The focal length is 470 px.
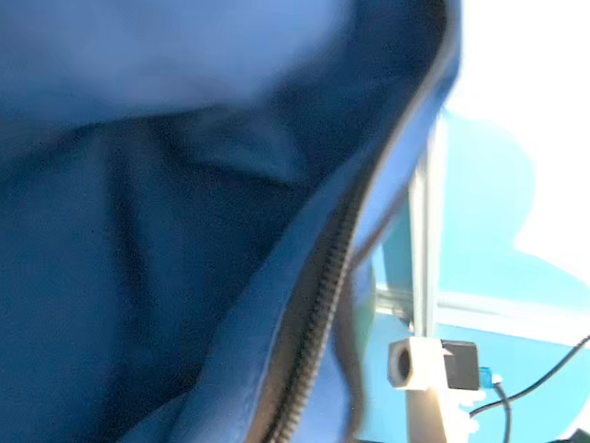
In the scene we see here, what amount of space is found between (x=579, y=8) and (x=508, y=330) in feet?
1.653

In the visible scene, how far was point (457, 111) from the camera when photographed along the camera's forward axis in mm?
566

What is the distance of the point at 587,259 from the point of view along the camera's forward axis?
723 mm

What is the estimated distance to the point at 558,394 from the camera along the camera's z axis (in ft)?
2.600

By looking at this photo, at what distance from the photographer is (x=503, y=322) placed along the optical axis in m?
0.840

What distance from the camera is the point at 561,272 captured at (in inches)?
29.73

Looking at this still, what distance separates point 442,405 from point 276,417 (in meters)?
0.228

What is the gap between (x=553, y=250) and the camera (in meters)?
0.723

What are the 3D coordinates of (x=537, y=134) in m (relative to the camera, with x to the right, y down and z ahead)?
(0.233, -0.076, 0.575)

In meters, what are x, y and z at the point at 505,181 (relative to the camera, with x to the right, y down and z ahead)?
(0.231, -0.036, 0.639)

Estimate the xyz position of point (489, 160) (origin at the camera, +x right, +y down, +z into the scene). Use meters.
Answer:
(0.205, -0.057, 0.616)

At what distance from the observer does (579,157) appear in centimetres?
59.0

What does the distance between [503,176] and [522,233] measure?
11.3 cm

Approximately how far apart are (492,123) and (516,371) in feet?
1.364

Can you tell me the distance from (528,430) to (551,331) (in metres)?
0.147

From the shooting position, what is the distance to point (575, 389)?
793 millimetres

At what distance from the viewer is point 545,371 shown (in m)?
0.810
